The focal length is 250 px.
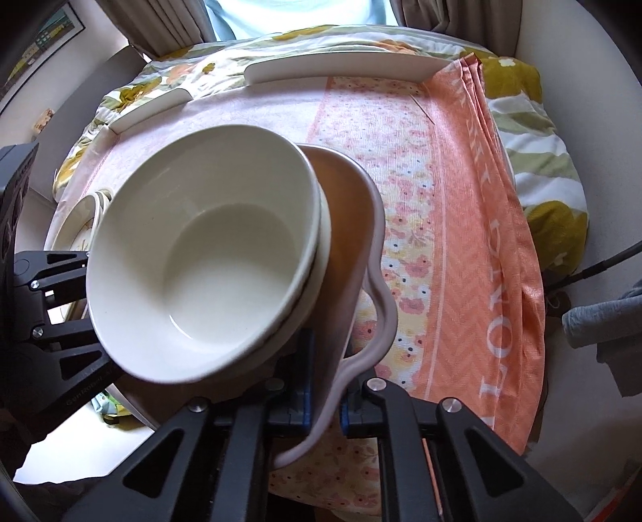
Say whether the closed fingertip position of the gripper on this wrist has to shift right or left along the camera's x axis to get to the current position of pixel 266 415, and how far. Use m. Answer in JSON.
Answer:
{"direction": "left", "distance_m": 0.018}

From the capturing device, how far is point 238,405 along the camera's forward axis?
0.068 meters

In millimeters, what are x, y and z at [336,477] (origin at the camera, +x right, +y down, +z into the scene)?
(9, 121, 109)

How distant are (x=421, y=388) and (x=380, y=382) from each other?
6.0 centimetres

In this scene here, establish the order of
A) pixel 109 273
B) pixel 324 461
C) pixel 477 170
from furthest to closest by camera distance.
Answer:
pixel 477 170, pixel 324 461, pixel 109 273

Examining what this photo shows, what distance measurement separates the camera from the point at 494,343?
0.114 meters

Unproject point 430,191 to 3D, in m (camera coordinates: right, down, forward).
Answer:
(0.078, -0.059, 0.157)

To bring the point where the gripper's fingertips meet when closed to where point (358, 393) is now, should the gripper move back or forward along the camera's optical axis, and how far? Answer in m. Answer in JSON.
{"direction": "back", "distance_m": 0.052}

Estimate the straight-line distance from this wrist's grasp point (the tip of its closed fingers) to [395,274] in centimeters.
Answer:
5.9

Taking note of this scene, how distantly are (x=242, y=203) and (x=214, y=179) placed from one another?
2.3 centimetres

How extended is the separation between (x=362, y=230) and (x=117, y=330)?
4.61 inches

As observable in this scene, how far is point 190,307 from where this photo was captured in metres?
0.120

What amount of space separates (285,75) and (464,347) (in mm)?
333

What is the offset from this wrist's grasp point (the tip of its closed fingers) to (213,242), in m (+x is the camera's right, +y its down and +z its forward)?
(-0.063, -0.054, 0.001)

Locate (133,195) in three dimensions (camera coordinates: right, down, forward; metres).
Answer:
(-0.100, -0.042, 0.098)

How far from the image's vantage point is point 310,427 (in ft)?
0.223

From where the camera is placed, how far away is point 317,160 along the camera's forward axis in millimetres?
108

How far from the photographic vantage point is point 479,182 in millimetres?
142

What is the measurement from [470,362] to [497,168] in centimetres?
11.8

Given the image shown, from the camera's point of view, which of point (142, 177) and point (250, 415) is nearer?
point (250, 415)

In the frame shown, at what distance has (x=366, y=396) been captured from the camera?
76 mm

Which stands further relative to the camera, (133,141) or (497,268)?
(133,141)

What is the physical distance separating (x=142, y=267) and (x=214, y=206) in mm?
56

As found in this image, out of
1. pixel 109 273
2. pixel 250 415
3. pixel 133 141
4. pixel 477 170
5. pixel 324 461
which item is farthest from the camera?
pixel 133 141

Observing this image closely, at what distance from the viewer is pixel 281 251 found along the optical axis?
12.4cm

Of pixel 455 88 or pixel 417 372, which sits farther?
pixel 455 88

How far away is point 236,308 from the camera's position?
118 mm
